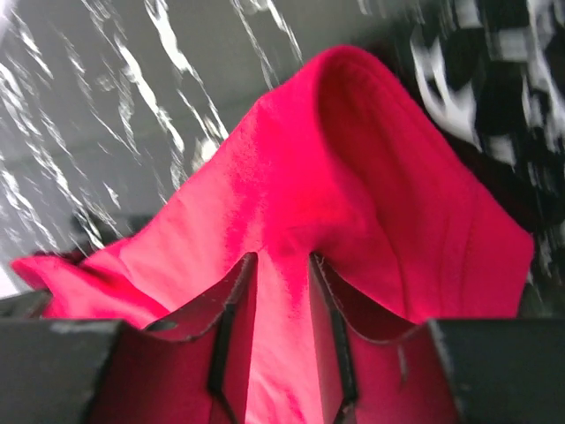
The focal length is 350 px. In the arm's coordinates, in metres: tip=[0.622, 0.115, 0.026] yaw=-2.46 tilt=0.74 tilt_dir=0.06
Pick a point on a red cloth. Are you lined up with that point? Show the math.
Red cloth: pixel (334, 168)
Spot straight below the gripper: (282, 260)
Offset right in the picture ≈ 0.022 m
Offset up in the picture ≈ 0.046 m
Picture right, in the arm's axes = (cos(yaw), sin(yaw)) = (cos(-2.46), sin(-2.46)) = (-0.777, -0.630)
Picture up, in the arm's axes = (-sin(yaw), cos(yaw)) = (0.630, -0.777)
Move = offset right × picture right + offset up × picture up = 0.022 × (-0.777, -0.630) + 0.046 × (0.630, -0.777) = (0.012, -0.050) m
New position = tip + move = (0.622, 0.115) + (0.012, -0.050) = (0.634, 0.065) m
Distance to move = √(0.012² + (-0.050)²) = 0.051 m
Lined up (within 0.02 m)? 0.051 ≥ 0.02, so no
